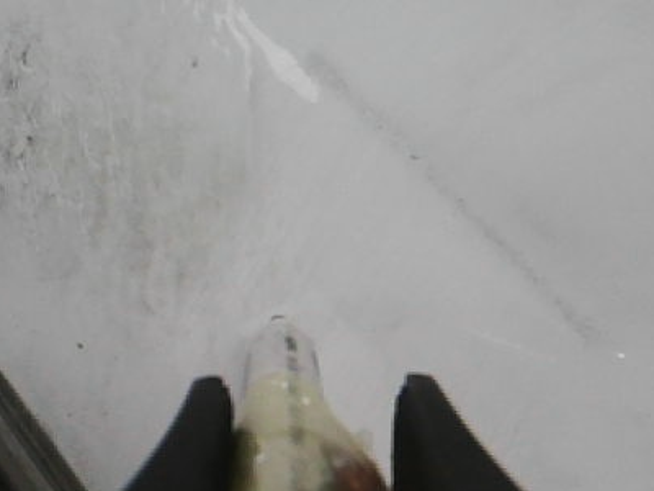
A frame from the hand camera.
Question: Find the real distance, not the image one, between the point at (188, 383) and the point at (23, 87).
Answer: 123 millimetres

Question: How far off is the point at (465, 375) from whoever took this picture?
Answer: 209 millimetres

Question: please estimate depth for the point at (188, 383)
Answer: 242 millimetres

Question: How far back from the lens is the point at (129, 426)?
Answer: 248 millimetres

Question: Compared with the point at (417, 349), is the point at (149, 380) farther from the camera? (Y/N)
Answer: Y

Question: How much distance separates the camera from the point at (95, 315)?
Answer: 258 millimetres

Question: Tell me the distance between the camera and the point at (23, 87).
Answer: 279 millimetres

